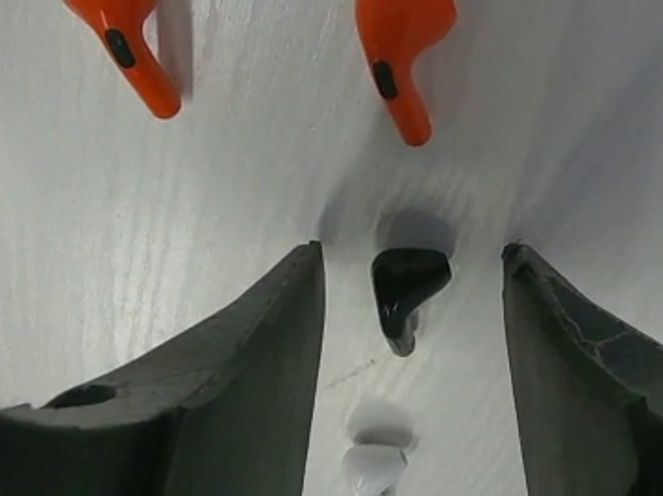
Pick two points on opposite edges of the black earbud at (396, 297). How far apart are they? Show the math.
Actual size ~ 1.9 cm
Edge pixels: (380, 329), (423, 248)
Size in the image = sqrt((423 - 380)**2 + (329 - 248)**2) = 92 px
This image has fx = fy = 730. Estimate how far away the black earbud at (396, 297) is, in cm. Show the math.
Distance from the camera = focal length * actual size / size in the image = 730 * 1.9 / 92 = 15.1 cm
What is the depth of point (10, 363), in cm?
18.6
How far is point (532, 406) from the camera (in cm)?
10.9
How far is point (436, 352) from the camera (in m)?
0.170
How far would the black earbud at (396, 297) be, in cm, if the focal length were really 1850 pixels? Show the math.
Distance from the camera = focal length * actual size / size in the image = 1850 * 1.9 / 92 = 38.2 cm
